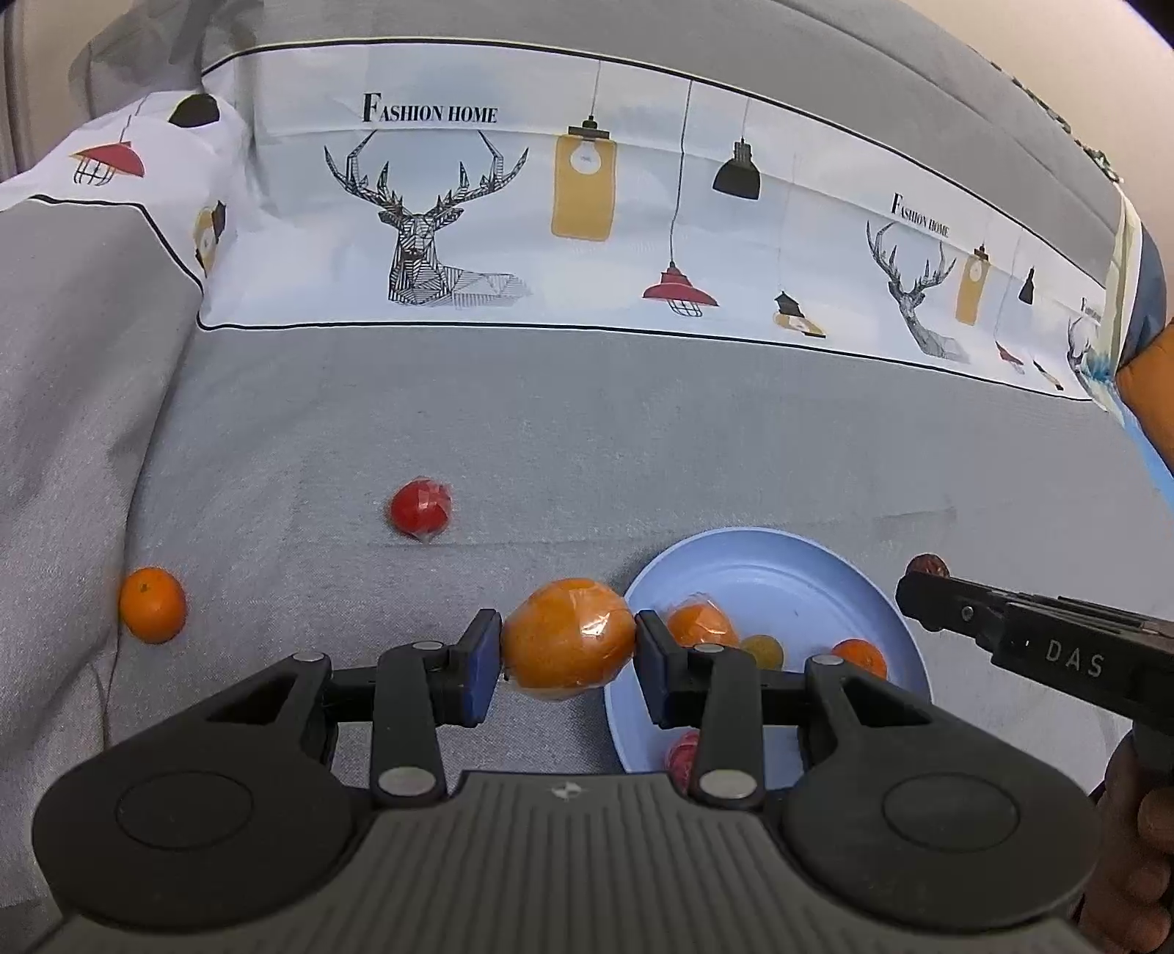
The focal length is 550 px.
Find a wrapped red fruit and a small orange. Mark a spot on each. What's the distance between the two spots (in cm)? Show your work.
Wrapped red fruit: at (420, 508), depth ~ 28.2 cm
Small orange: at (152, 605), depth ~ 20.5 cm
Gap across the image ~ 13.3 cm
Depth gap = 28.2 - 20.5 = 7.7 cm
Straight-line distance = sqrt(gap across the image**2 + depth gap**2) = sqrt(13.3**2 + 7.7**2) = 15.4 cm
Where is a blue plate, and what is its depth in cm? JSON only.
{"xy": [792, 569], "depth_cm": 31.6}
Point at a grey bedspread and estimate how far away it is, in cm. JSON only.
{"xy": [587, 440], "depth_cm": 36.9}
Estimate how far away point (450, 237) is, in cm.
46.2
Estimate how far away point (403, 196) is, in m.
0.451
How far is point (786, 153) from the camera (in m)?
0.493
